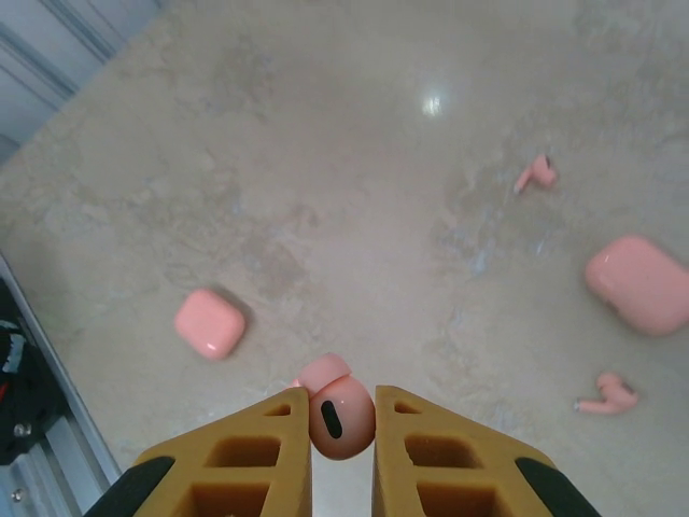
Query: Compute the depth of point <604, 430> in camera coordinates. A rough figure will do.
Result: ~248 mm
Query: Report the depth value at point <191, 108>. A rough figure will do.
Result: ~468 mm
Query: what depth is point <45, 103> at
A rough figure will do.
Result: ~588 mm
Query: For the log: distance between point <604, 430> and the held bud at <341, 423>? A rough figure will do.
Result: ~237 mm
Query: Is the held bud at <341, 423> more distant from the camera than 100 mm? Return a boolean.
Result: false
